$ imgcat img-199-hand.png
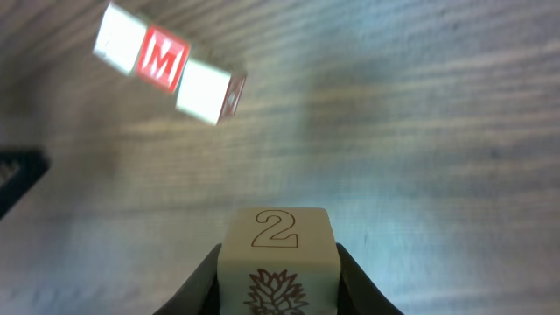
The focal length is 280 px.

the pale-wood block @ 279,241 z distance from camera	3.1 inches
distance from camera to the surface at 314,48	7.2 inches
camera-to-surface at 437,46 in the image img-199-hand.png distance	6.5 inches
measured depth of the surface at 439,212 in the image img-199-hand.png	7.6 inches
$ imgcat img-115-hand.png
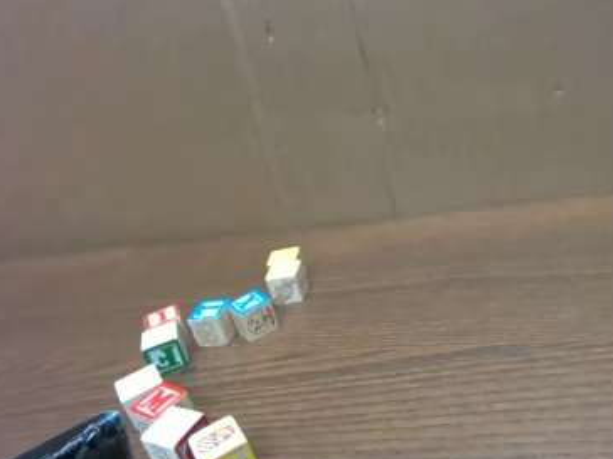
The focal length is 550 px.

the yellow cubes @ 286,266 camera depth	21.0 inches
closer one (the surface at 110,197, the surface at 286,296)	the surface at 286,296
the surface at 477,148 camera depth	22.7 inches
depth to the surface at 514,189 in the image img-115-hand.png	22.9 inches
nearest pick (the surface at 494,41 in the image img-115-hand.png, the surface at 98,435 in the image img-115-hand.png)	the surface at 98,435 in the image img-115-hand.png
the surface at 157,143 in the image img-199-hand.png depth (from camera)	9.0 inches
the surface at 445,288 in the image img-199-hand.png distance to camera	8.2 inches
